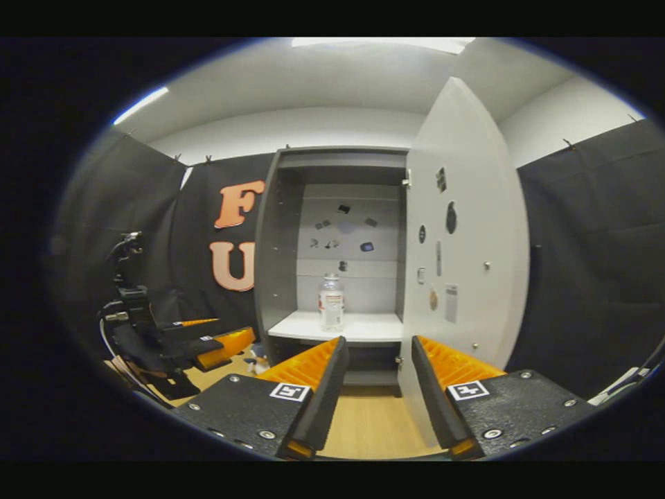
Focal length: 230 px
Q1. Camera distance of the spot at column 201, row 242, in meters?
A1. The spot at column 201, row 242 is at a depth of 0.582 meters.

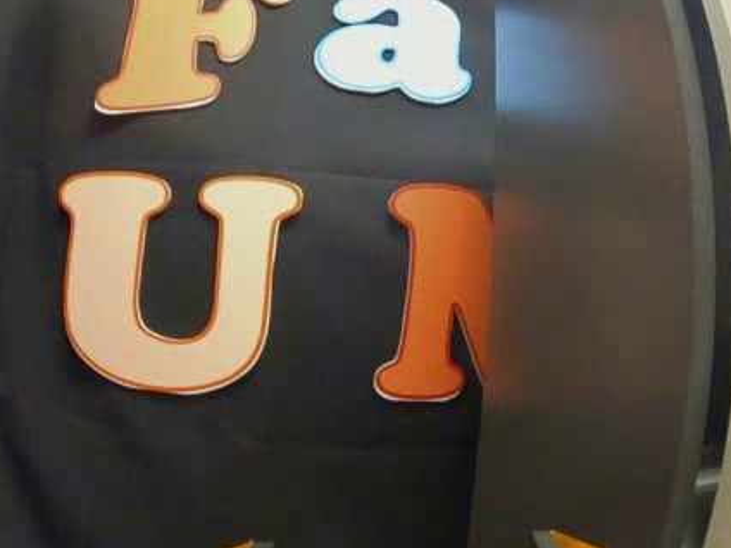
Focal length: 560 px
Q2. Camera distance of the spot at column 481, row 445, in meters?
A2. The spot at column 481, row 445 is at a depth of 0.553 meters.

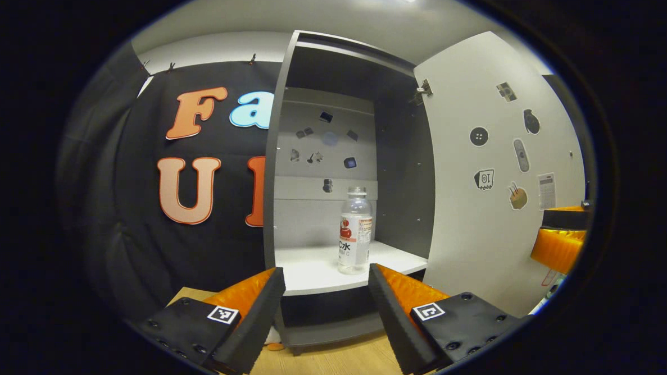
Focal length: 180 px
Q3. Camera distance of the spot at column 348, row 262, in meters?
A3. The spot at column 348, row 262 is at a depth of 0.335 meters.

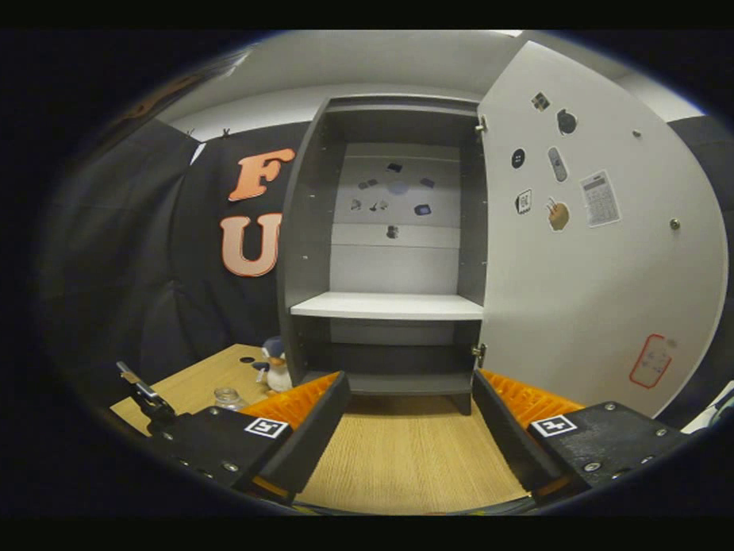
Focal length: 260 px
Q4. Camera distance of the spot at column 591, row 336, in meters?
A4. The spot at column 591, row 336 is at a depth of 0.133 meters.

